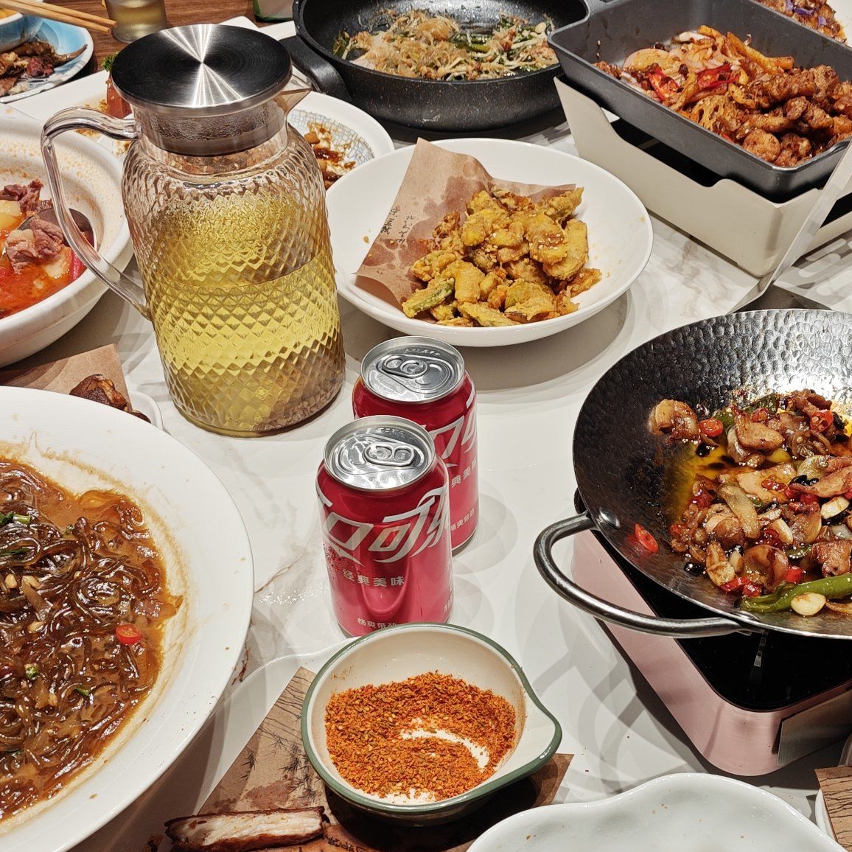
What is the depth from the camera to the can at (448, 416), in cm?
74.3
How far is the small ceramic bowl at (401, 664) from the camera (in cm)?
64.1
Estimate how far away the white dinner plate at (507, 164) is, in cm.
92.1
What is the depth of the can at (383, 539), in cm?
69.9
